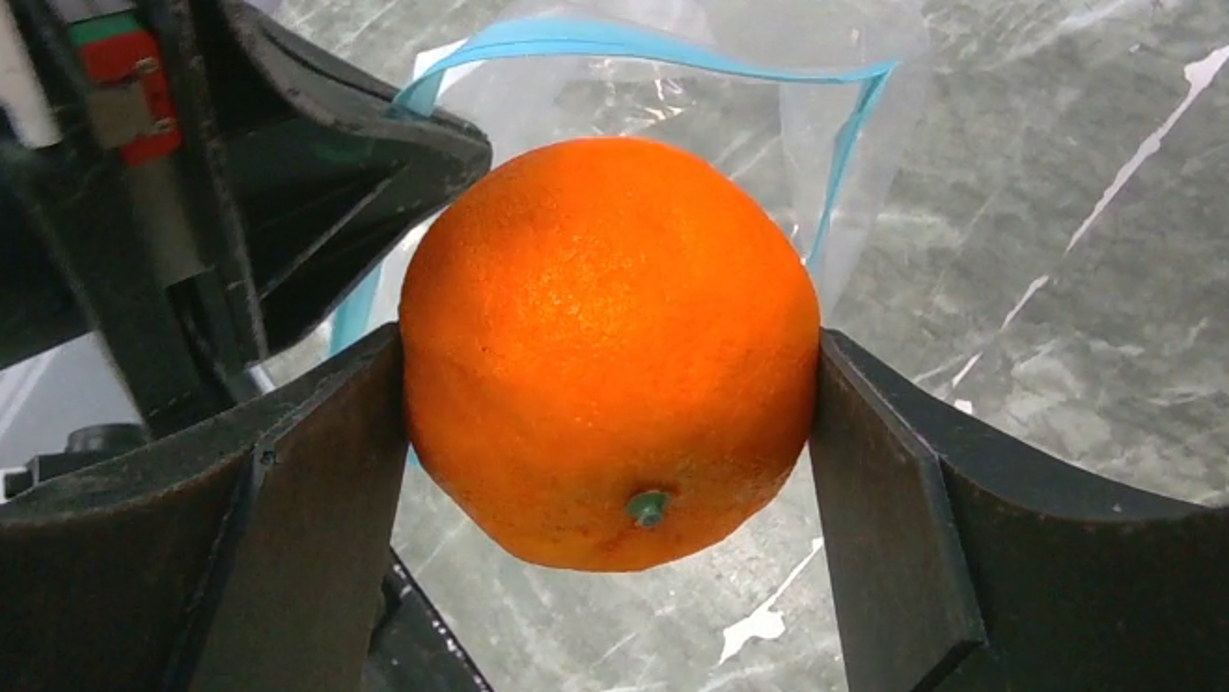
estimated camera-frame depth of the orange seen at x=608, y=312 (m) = 0.114
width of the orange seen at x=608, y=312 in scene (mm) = 65
